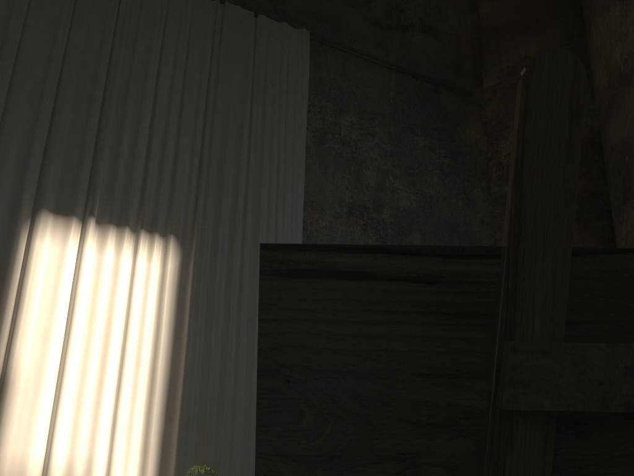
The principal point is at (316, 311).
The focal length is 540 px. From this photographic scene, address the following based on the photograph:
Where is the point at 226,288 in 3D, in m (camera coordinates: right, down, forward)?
(-1.25, -0.32, 7.56)

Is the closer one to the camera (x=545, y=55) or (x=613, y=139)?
(x=545, y=55)

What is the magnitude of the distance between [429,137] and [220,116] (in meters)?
4.09

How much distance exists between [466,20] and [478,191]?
13.3 feet

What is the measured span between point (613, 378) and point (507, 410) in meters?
0.07

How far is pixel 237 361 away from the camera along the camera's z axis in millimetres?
7310

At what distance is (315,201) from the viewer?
344 inches

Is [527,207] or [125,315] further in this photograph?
[125,315]

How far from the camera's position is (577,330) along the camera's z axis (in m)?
0.40

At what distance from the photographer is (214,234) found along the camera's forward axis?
303 inches

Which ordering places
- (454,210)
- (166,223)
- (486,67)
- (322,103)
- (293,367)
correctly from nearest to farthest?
(293,367)
(166,223)
(322,103)
(454,210)
(486,67)

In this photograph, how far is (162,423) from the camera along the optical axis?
678 cm

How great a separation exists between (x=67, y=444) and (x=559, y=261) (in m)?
6.83

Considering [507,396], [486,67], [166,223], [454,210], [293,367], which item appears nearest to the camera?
[507,396]

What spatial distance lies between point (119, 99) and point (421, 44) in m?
6.18

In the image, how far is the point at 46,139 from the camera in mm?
7103

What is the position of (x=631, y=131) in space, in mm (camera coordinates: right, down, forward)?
(4510, -2575, 7795)

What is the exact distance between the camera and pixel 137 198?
292 inches

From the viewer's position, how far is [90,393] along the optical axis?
6.50 metres

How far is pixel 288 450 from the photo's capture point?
404 mm

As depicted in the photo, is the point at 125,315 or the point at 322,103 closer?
the point at 125,315

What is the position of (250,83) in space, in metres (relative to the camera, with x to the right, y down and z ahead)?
(-1.05, -3.60, 8.62)

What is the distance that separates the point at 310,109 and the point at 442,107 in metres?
2.92
